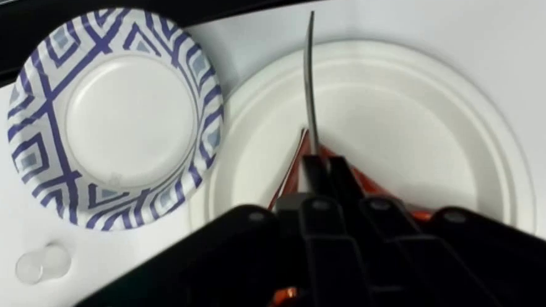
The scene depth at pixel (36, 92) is 31 cm.
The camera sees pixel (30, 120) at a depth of 31 cm.
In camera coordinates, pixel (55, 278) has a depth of 32 cm.
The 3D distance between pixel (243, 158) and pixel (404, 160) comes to 11 cm.
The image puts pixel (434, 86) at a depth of 31 cm.
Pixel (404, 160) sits 32 cm from the camera.
